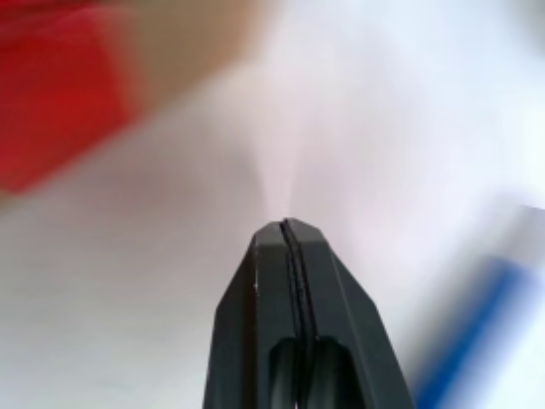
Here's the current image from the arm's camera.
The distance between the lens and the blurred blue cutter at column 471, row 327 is 4.9 in.
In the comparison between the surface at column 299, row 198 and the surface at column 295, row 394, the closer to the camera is the surface at column 295, row 394.
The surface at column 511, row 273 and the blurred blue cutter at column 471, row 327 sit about 1.2 in from each other.
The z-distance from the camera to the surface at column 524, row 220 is 5.6 in.
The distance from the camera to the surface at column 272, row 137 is 5.0 in.
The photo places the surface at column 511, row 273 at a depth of 5.3 in.
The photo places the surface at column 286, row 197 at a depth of 4.9 in.
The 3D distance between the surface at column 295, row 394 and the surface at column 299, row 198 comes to 2.9 in.
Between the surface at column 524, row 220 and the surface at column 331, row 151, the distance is 3.6 in.
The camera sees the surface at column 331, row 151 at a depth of 5.2 in.
